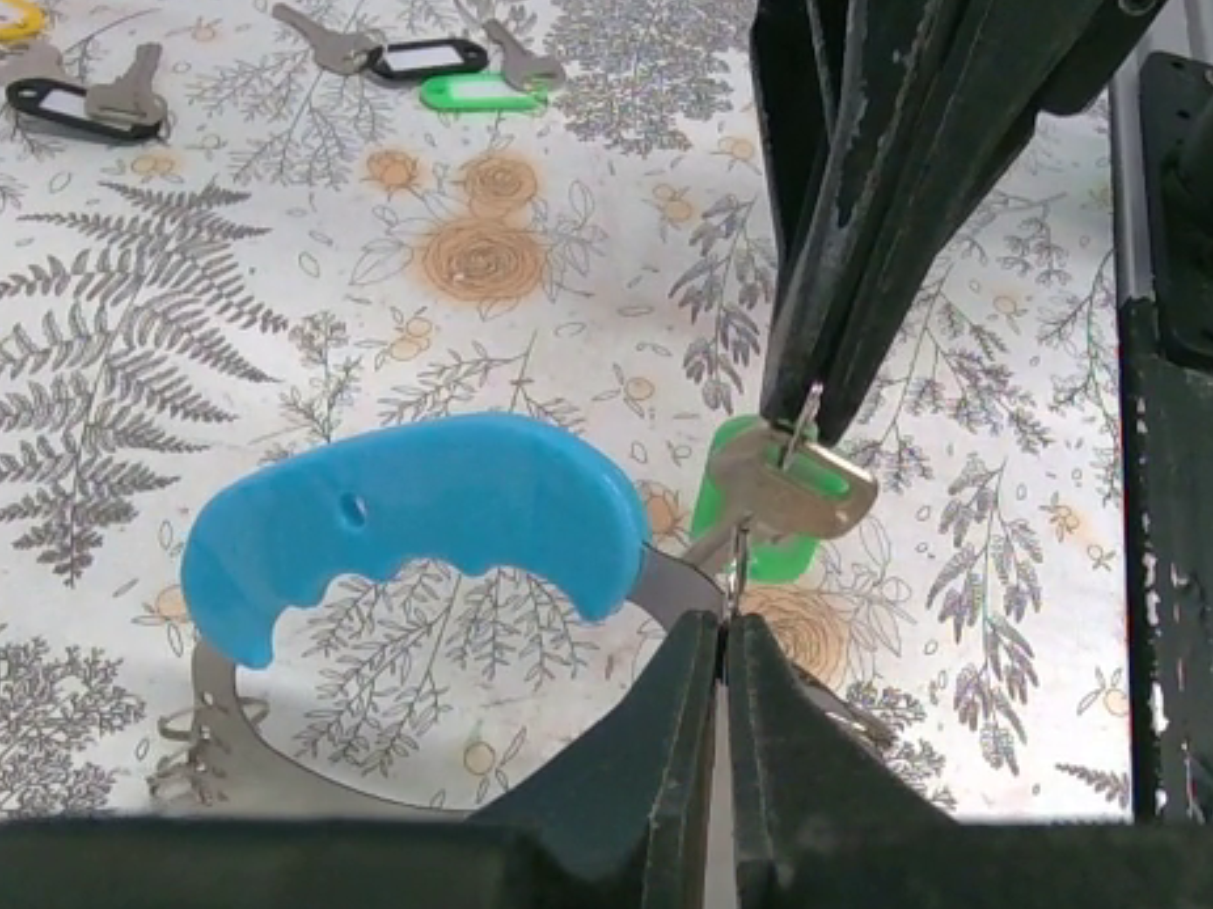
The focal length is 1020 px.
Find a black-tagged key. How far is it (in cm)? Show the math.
Pixel: (412, 58)
Edges: (365, 66), (485, 52)
Apparent size = √((485 - 365)² + (66 - 52)²) = 121 px
Actual size ≈ 4.8 cm
Distance = focal length × actual size / apparent size = 1020 × 4.8 / 121 = 40.5 cm
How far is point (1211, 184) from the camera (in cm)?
40.8
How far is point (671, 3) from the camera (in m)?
0.457
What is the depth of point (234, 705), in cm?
25.7
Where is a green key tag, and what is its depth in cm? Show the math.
Pixel: (465, 95)
Edges: (420, 92), (546, 92)
Apparent size = 546 - 420 = 126 px
Actual size ≈ 4.9 cm
Distance = focal length × actual size / apparent size = 1020 × 4.9 / 126 = 39.7 cm
